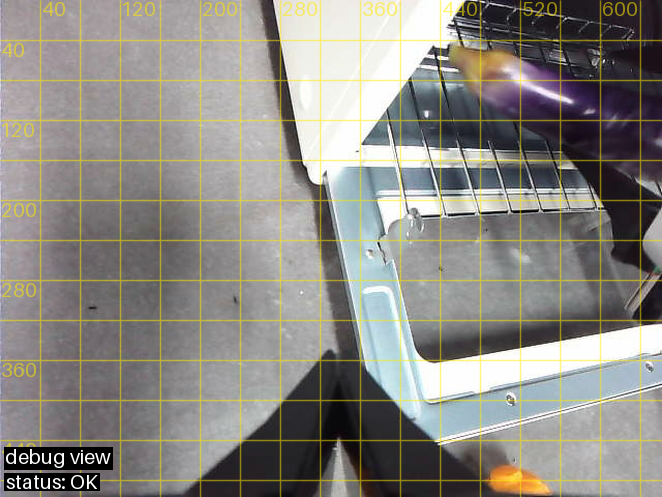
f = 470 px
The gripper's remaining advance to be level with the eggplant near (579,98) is 6.7 inches.
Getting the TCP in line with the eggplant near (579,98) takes 5.2 inches right and 2.3 inches up.
